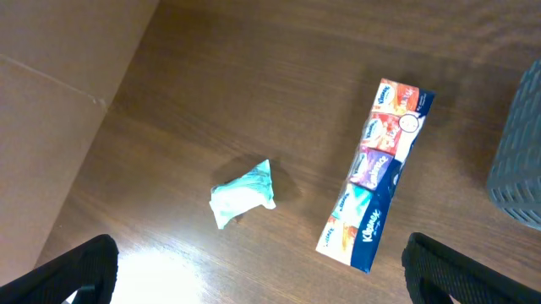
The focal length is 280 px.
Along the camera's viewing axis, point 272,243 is 44.7 cm out.
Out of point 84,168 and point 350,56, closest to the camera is point 350,56.
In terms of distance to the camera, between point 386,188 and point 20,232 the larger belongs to point 20,232.
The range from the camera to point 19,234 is 53.0 cm.
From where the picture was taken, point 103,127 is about 59.9 cm away.
